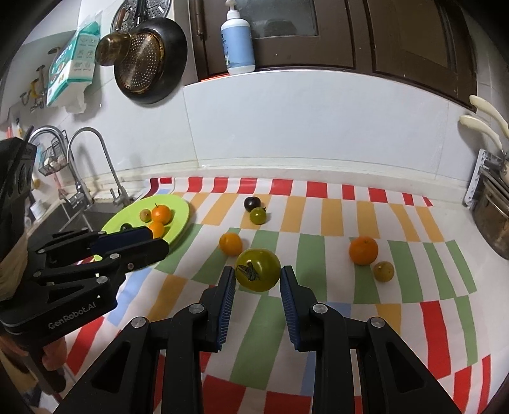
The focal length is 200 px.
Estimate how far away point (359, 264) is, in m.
0.233
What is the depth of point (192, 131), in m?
0.404
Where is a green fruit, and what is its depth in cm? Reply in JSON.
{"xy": [258, 214], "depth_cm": 31.9}
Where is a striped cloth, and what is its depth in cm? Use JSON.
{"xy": [264, 350], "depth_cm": 16.8}
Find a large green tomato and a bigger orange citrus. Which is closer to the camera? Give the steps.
Large green tomato: pixel (257, 266), depth ≈ 11.3 cm
Bigger orange citrus: pixel (363, 250), depth ≈ 22.4 cm
Compare the depths: 11.3 < 22.4
Closer: large green tomato
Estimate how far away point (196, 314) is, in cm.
7.4
